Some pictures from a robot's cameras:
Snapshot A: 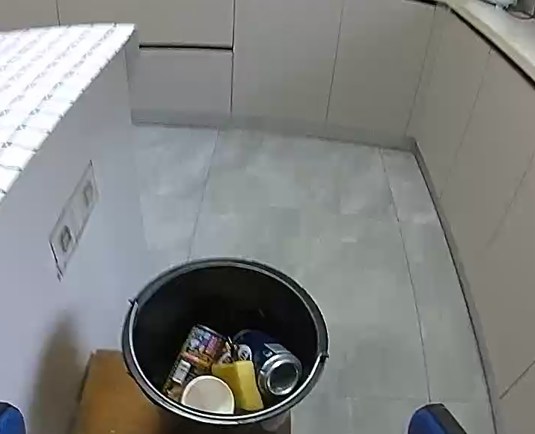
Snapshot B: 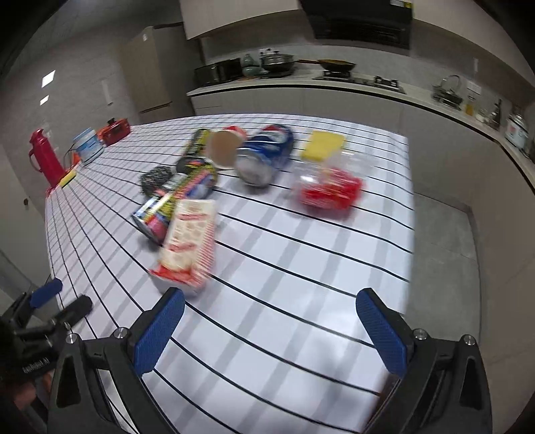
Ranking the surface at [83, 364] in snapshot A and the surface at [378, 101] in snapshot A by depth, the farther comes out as the surface at [378, 101] in snapshot A.
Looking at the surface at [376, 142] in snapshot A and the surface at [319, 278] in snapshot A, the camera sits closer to the surface at [319, 278] in snapshot A.
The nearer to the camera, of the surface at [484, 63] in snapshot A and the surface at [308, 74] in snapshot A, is the surface at [484, 63] in snapshot A.
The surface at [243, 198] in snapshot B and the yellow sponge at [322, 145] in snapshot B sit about 0.16 metres from each other.
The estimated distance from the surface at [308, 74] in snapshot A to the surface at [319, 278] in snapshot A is 0.95 metres.
